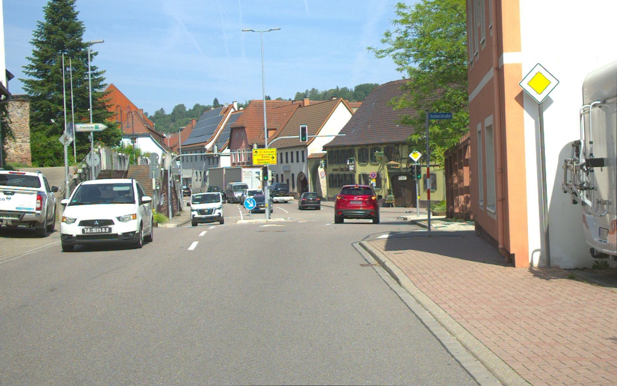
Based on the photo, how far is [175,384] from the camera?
8123 millimetres

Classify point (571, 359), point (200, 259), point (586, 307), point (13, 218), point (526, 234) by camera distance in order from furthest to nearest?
point (13, 218) > point (200, 259) > point (526, 234) > point (586, 307) > point (571, 359)

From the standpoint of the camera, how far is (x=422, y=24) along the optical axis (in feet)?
133

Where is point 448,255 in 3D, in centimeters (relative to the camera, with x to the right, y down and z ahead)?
(251, 117, 1950)

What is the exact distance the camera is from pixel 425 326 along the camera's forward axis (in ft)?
36.9

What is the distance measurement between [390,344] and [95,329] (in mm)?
3099

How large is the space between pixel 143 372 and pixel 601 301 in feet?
19.3

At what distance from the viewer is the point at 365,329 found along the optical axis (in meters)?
11.1

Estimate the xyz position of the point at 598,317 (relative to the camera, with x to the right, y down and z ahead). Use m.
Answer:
(2.93, 1.28, 11.03)

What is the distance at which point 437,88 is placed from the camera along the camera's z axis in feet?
135

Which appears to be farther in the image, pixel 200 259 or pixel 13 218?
pixel 13 218

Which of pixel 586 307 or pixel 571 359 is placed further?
pixel 586 307

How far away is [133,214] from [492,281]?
457 inches

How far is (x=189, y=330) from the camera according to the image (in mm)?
11048

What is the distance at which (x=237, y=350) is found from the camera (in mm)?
9824

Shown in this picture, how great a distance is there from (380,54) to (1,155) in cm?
2038

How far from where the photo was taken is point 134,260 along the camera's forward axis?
20507mm

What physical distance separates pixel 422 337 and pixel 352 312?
1.88 m

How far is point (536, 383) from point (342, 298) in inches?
243

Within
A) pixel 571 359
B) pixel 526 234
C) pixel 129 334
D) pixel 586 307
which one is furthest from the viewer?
pixel 526 234

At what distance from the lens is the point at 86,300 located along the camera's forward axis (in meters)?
13.8

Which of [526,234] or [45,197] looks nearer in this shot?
[526,234]

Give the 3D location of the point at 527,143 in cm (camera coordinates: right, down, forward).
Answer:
(317, -65, 1579)
